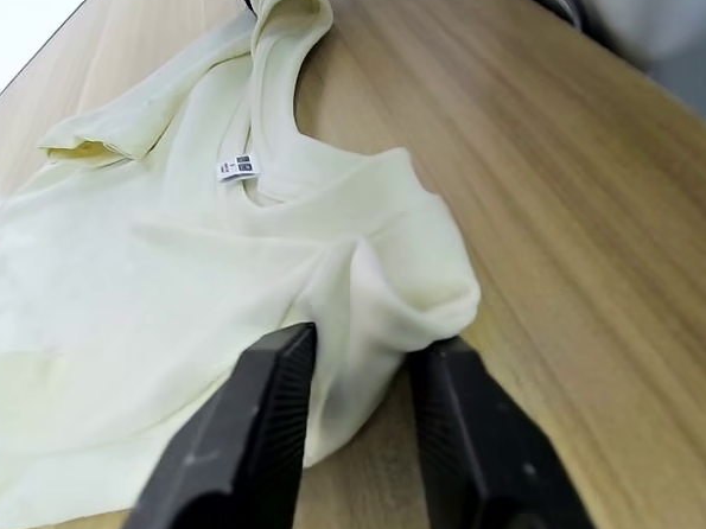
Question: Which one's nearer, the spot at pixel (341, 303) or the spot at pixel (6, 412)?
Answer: Of the spot at pixel (341, 303) and the spot at pixel (6, 412), the lower depth value goes to the spot at pixel (341, 303).

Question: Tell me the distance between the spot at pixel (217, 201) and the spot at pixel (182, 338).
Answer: The distance from the spot at pixel (217, 201) to the spot at pixel (182, 338) is 6.2 cm.

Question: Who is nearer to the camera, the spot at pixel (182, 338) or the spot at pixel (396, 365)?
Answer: Between the spot at pixel (396, 365) and the spot at pixel (182, 338), the nearer to the camera turns out to be the spot at pixel (396, 365).

